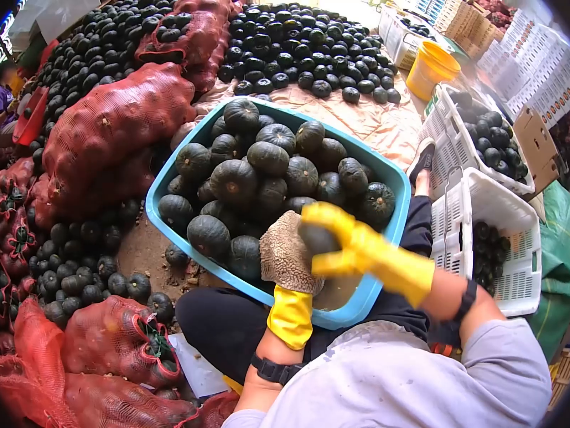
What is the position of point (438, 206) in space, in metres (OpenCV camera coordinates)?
(0.570, -0.025, 0.669)

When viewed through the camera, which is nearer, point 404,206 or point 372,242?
point 372,242

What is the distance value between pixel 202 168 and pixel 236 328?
0.351m

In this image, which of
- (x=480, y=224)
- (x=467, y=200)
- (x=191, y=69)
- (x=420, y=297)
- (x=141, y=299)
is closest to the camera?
(x=420, y=297)

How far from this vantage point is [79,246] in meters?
0.584

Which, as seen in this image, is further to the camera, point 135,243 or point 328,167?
point 135,243

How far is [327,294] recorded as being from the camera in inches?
20.37

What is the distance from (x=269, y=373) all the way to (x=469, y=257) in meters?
0.556

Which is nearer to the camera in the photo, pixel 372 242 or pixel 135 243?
pixel 372 242

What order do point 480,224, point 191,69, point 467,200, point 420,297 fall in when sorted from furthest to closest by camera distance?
point 191,69, point 480,224, point 467,200, point 420,297

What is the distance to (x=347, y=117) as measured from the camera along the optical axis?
36.90 inches

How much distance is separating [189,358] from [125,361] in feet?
0.814

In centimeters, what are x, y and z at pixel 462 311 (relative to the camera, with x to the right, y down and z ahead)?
(28.9, 15.9, 24.0)

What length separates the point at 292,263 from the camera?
37.8cm

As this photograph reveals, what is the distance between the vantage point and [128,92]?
0.580 meters

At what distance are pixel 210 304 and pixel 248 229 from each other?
0.768 ft

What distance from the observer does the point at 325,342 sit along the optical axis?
0.370 m

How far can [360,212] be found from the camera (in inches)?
20.87

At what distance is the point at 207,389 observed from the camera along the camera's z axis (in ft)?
1.810

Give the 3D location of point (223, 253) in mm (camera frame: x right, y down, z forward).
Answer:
(-129, 83, 442)

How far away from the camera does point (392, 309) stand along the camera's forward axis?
0.480m

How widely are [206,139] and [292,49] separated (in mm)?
843

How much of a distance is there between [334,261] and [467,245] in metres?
0.434
